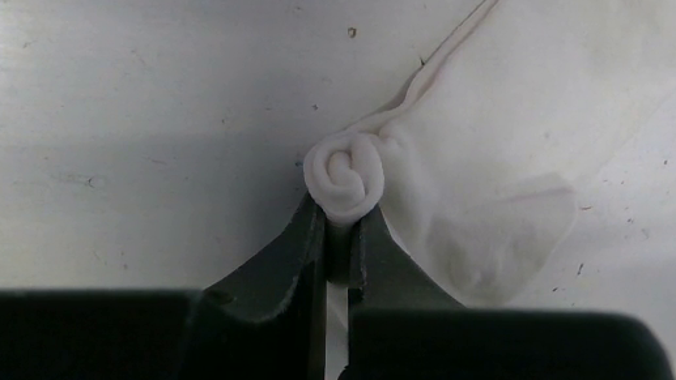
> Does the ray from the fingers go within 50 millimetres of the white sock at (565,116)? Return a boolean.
false
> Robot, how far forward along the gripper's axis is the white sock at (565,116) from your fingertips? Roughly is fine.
Roughly 48 millimetres ahead of the tips.
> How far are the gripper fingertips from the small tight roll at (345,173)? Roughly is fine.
I estimate 12 millimetres.
